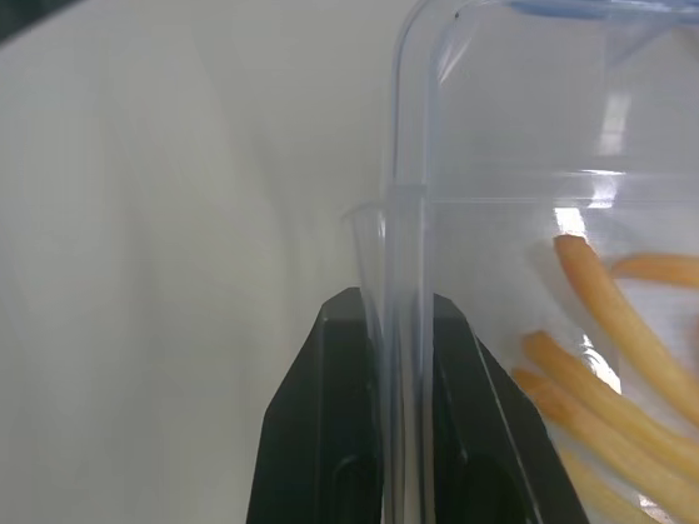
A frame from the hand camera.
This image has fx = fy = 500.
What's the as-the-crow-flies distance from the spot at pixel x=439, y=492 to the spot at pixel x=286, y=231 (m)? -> about 0.106 meters
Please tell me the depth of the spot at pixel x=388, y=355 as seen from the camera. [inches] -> about 3.0 inches
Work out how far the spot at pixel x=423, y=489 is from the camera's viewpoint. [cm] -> about 6.9 centimeters
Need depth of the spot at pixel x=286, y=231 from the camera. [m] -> about 0.158 meters
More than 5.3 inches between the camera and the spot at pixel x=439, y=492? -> no
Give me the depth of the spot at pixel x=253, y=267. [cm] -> about 15.4 centimeters
